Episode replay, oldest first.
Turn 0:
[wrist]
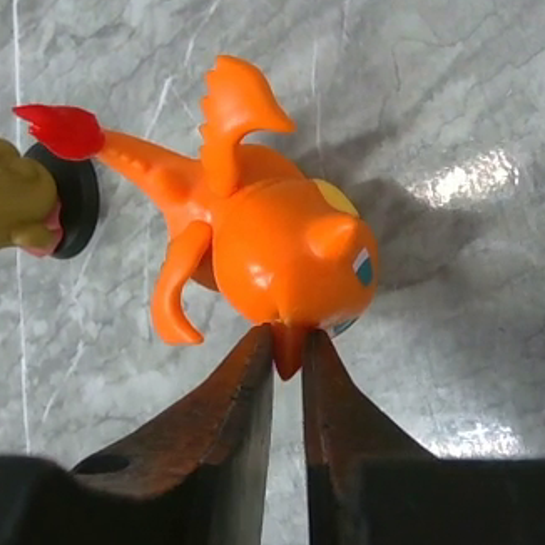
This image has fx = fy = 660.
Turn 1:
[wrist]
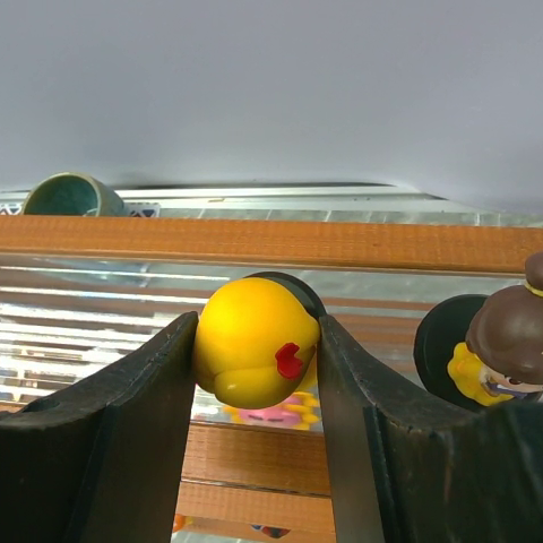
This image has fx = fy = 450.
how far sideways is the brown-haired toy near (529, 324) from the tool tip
0.073 m right
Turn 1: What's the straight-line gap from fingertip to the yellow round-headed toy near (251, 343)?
0.026 m
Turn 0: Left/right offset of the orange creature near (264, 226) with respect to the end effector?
0.005 m left
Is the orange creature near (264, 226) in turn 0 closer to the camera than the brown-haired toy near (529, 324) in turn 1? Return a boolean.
False
